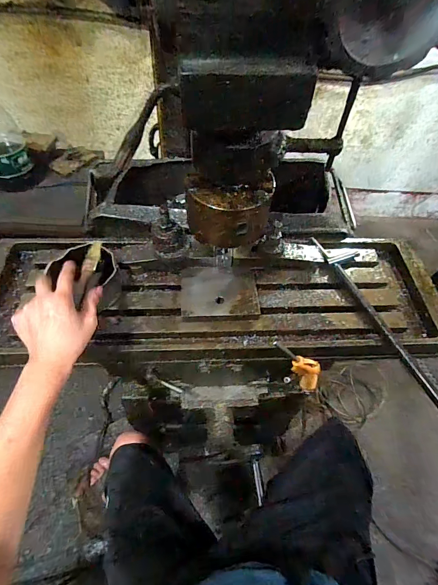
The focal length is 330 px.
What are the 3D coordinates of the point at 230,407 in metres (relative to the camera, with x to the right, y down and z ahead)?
(0.022, 0.224, 0.642)

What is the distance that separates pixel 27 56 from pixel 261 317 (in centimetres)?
152.6

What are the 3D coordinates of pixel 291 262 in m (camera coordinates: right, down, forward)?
(0.133, -0.056, 0.609)

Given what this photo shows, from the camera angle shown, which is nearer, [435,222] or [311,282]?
[311,282]

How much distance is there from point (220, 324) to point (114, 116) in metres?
1.435

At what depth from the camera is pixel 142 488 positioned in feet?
1.905

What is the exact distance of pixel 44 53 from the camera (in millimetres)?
1311

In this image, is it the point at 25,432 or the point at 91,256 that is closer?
the point at 25,432

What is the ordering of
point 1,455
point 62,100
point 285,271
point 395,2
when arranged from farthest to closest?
point 62,100 > point 285,271 > point 1,455 > point 395,2

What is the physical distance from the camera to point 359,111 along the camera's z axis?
1512mm

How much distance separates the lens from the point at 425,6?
23.5 cm

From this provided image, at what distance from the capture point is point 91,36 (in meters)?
1.259

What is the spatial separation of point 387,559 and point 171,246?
1.274 meters

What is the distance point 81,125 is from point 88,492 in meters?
1.537

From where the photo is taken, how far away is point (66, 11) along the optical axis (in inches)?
46.49

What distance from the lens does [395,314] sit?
573mm

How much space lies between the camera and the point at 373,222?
2043 millimetres

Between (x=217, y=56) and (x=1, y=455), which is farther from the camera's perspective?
(x=1, y=455)

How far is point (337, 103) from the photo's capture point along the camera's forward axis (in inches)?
56.33

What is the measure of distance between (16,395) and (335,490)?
20.02 inches

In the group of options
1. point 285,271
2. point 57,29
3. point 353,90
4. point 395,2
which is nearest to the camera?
point 395,2

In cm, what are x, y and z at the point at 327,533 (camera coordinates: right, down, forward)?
(16.9, 37.6, 51.4)
